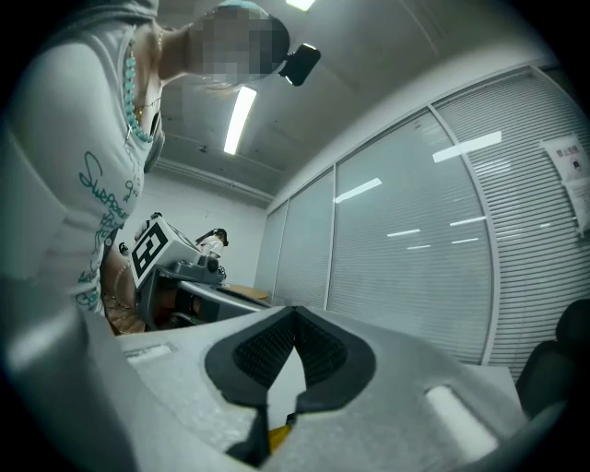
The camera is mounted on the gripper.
### What's the camera's distance to the point at (x=359, y=231)?
Around 1.05 m.

### How far is the point at (x=277, y=156) from me, looking through this camera?
Around 2.95 m.

### Is the point at (x=254, y=224) further away from the camera than the point at (x=309, y=241)? (yes/no)
Yes.

### Quick one: depth of the point at (x=199, y=186)?
Around 2.94 m.

### How far is the point at (x=397, y=306) from me, looking through this camera?
Around 0.66 m.

